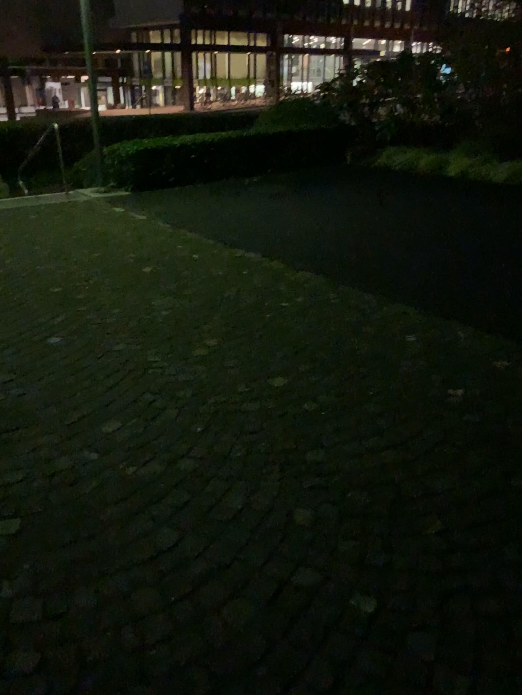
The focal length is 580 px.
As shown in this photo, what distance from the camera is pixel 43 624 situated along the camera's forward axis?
1762 mm

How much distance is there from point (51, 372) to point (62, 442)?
0.76m

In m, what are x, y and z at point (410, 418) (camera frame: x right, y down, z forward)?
(0.74, 0.38, 2.83)

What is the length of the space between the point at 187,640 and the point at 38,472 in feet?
3.52

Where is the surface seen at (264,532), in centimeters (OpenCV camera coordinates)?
(1, 70, 212)

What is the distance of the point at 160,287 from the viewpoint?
4574 mm

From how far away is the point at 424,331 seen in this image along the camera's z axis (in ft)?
12.5

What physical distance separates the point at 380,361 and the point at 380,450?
3.03 ft

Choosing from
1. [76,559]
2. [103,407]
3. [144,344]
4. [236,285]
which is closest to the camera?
[76,559]

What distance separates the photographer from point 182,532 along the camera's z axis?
83.9 inches

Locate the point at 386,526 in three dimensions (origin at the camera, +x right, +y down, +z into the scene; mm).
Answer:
(466, 691, 2141)

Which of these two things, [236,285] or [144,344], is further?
[236,285]

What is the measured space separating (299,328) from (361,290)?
3.02 ft

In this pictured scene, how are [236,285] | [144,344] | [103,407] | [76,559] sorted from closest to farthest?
[76,559], [103,407], [144,344], [236,285]

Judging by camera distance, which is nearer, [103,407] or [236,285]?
[103,407]

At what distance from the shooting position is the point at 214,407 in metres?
2.93

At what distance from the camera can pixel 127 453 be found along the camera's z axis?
2.58 meters

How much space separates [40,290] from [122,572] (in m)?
3.17

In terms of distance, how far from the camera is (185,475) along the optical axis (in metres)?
2.44

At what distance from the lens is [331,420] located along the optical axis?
2.81 m

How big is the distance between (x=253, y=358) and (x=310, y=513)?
1366mm

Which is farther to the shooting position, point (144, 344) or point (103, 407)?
point (144, 344)

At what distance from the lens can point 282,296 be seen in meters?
4.41
